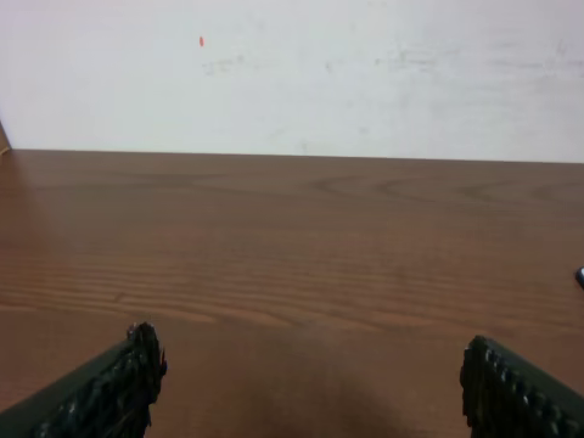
- Which one is more in the foreground, the spot at x=153, y=128 or the spot at x=43, y=321?
= spot at x=43, y=321
- Please give distance of the spot at x=506, y=295 from the spot at x=388, y=338. I need it in cm.
= 12.4
- Quick one: depth of the spot at x=461, y=316? I need it in cm.
= 32.4
- For this image, determine the depth of the spot at x=521, y=338. I need it in cm.
= 30.1
- Distance of the spot at x=388, y=338 from the lens? I need it in cm.
= 30.8
- Check whether the distance from the camera to the spot at x=150, y=310 exceeds 20cm.
= yep
- At what distance from the camera does the spot at x=506, y=295 appear? I need it in cm.
= 34.3
